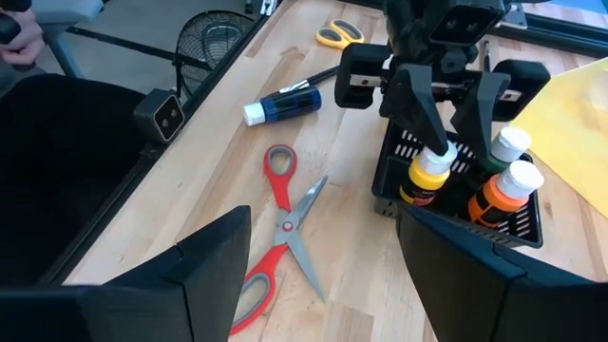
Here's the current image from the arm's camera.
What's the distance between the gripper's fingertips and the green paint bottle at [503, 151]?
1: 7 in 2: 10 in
2
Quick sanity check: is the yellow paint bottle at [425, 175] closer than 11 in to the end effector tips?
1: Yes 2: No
1
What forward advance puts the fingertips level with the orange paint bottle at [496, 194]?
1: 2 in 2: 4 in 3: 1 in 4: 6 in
4
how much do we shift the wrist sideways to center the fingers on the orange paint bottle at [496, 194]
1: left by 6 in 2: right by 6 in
2
